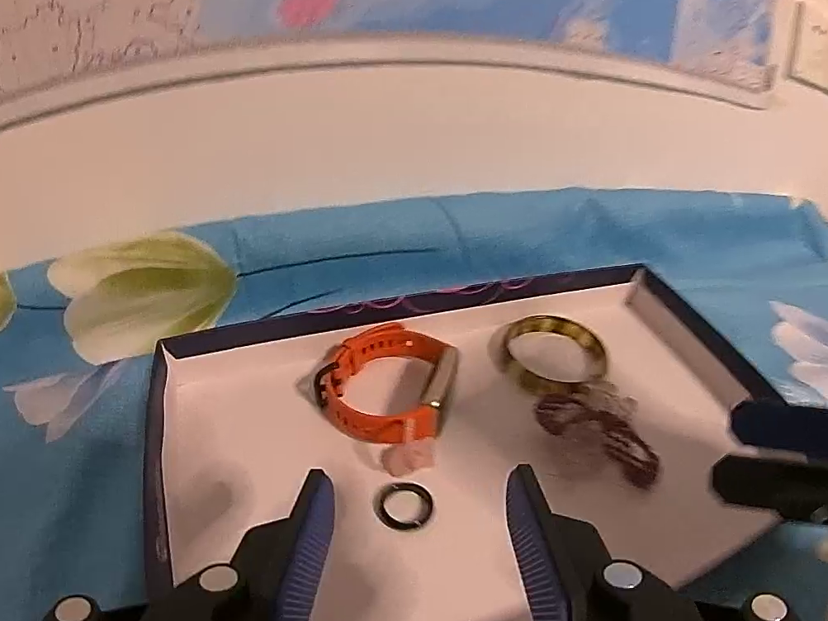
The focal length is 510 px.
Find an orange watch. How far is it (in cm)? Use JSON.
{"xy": [383, 343], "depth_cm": 26.3}
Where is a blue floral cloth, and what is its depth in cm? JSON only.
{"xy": [35, 451], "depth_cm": 20.1}
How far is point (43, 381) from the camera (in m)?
0.24
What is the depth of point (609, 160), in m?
0.36
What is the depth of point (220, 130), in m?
0.27
